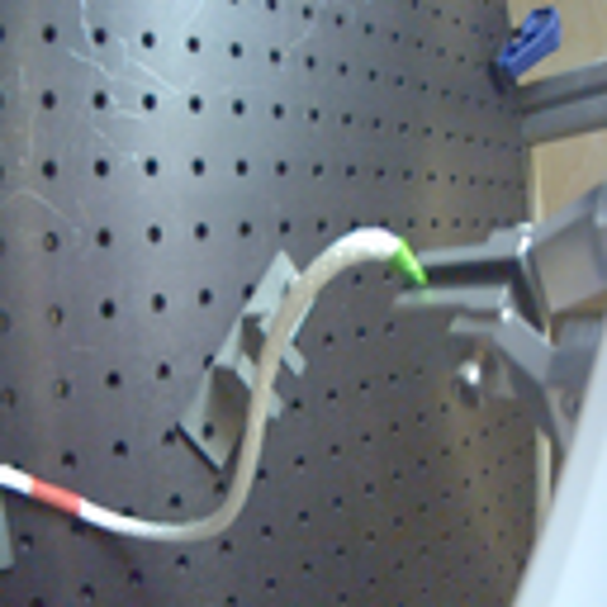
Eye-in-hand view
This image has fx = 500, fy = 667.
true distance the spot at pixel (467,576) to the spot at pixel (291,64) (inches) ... 12.3
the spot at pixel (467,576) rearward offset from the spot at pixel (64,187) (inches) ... 6.5
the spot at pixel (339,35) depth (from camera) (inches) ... 11.4
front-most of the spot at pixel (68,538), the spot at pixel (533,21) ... spot at pixel (68,538)
